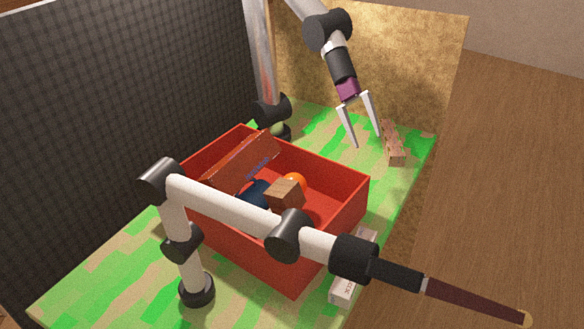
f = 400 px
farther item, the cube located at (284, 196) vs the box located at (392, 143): box
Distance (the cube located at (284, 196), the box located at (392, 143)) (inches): 17.8
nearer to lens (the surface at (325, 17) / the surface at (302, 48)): surface at (325, 17)
